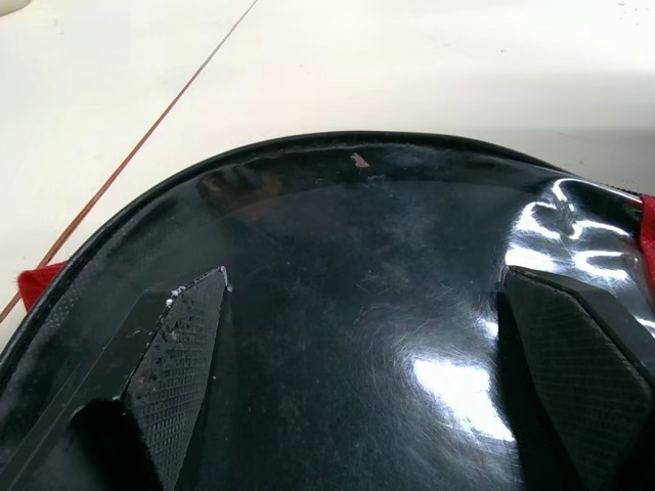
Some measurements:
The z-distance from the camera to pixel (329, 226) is thirteen centimetres.
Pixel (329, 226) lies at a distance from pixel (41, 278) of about eight centimetres.
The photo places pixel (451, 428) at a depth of eight centimetres.
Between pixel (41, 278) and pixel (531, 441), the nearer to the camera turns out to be pixel (531, 441).
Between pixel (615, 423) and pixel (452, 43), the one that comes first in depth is pixel (615, 423).
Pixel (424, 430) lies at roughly eight centimetres from the camera.
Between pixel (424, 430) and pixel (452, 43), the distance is twenty-three centimetres.
